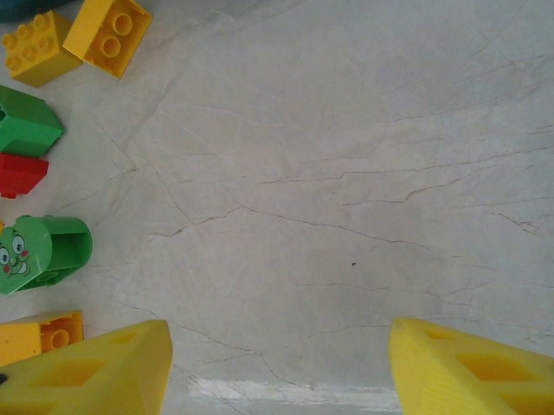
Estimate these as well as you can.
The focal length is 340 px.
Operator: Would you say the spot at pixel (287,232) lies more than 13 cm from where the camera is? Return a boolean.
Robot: True
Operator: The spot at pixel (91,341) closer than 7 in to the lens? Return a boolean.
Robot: True
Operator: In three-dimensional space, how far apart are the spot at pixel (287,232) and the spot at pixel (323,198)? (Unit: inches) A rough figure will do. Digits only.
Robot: 1
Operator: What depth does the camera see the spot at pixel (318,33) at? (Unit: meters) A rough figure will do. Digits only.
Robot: 0.19
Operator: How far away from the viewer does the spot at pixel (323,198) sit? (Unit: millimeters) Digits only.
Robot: 186
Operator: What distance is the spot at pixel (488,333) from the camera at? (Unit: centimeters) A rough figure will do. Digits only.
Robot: 16
